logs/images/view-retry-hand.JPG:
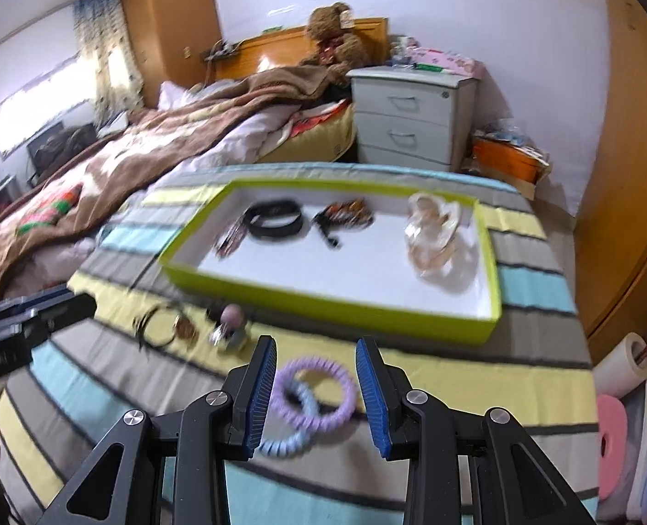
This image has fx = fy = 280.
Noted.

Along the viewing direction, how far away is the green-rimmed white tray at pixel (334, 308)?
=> 18.4 cm.
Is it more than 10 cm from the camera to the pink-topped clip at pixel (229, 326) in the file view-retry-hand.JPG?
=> Yes.
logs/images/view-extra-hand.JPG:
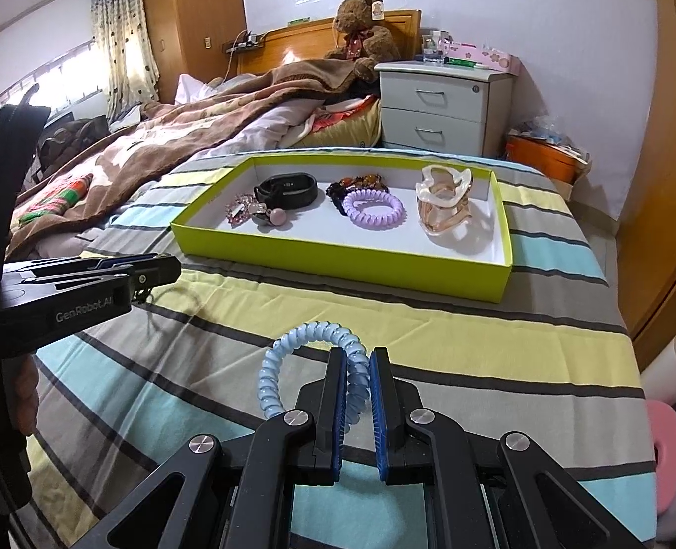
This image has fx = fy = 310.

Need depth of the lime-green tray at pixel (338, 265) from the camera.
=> 20.9 cm.
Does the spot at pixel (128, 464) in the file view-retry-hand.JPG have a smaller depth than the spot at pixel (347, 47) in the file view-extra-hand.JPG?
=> Yes.
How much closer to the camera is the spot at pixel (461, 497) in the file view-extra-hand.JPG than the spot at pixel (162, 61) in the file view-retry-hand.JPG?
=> 137.2 cm.
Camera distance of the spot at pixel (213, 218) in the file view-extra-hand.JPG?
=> 29.8 cm.
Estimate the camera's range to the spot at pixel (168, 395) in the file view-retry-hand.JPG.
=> 16.5 cm.
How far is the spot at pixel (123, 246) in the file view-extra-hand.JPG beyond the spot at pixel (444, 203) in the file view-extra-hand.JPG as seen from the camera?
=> 8.2 cm.
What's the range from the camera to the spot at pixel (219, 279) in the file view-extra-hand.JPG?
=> 23.3 cm.
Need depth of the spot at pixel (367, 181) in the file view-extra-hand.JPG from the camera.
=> 30.3 cm.
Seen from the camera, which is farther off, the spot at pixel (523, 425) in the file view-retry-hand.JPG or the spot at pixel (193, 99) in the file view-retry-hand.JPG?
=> The spot at pixel (193, 99) in the file view-retry-hand.JPG.
